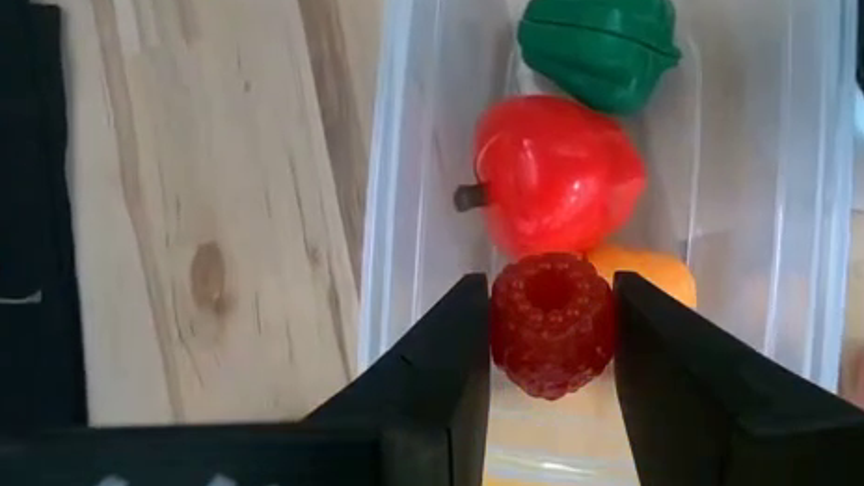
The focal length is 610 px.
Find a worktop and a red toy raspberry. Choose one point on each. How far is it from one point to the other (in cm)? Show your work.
Worktop: at (246, 140), depth: about 26.4 cm
Red toy raspberry: at (548, 323), depth: about 9.5 cm
Difference across the image: about 12.7 cm
Depth difference = 26.4 - 9.5 = 16.9 cm
Total distance = sqrt(difference across the image^2 + depth difference^2) = sqrt(12.7^2 + 16.9^2) = 21.1 cm
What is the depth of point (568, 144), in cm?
19.1
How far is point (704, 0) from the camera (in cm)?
23.3
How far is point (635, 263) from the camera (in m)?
0.204
